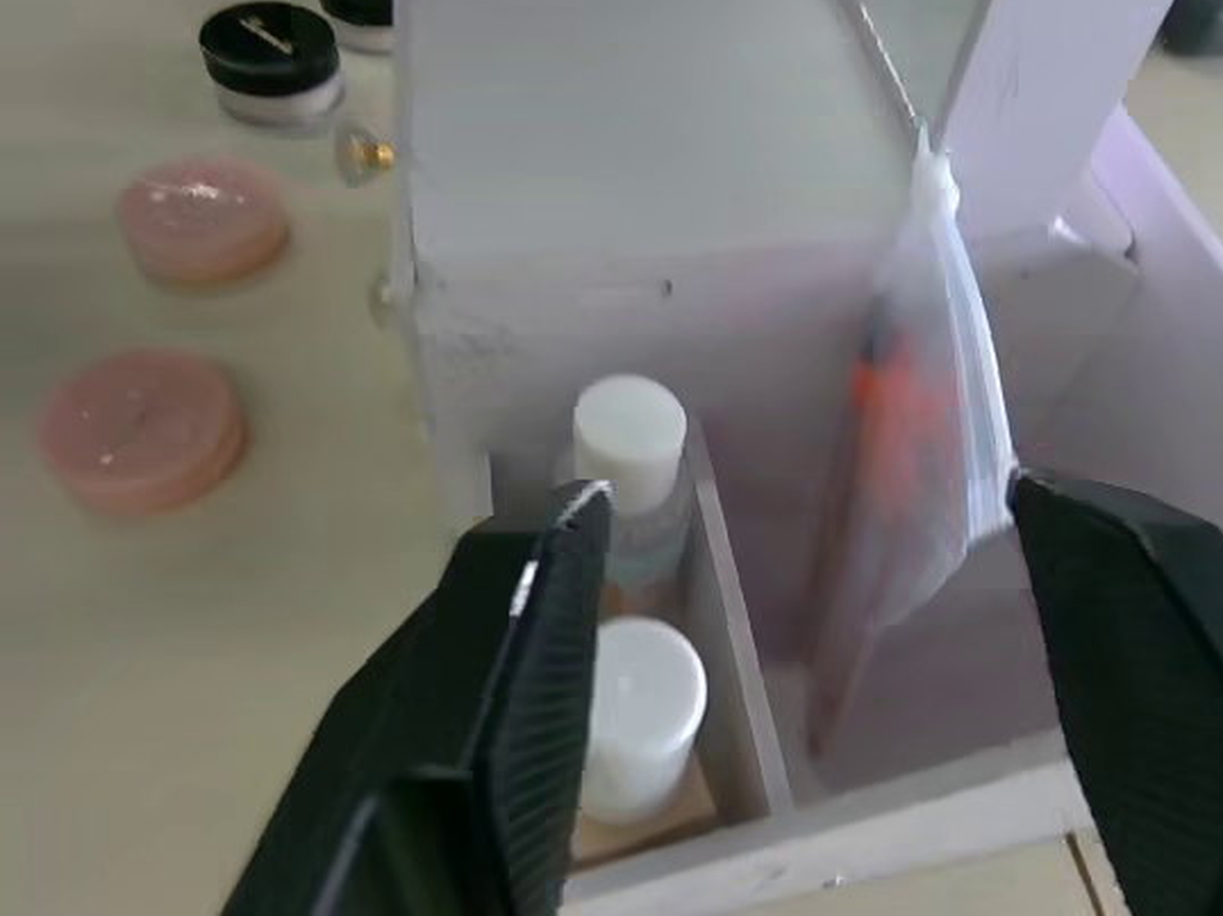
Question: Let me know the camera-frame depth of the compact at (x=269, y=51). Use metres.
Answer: 0.36 m.

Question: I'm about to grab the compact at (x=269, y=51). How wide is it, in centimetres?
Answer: 5 cm.

